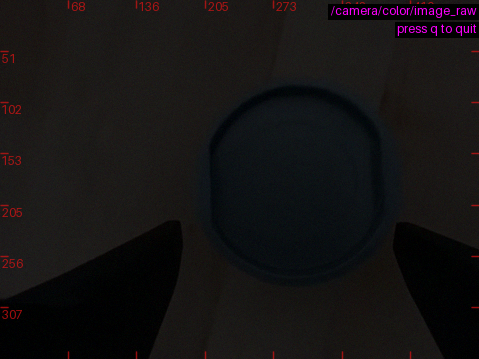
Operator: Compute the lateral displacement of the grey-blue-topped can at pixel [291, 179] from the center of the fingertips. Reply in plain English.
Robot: Approximately 1 mm to the left.
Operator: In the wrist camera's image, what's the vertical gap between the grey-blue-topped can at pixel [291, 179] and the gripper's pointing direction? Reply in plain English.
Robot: You need 20 mm up.
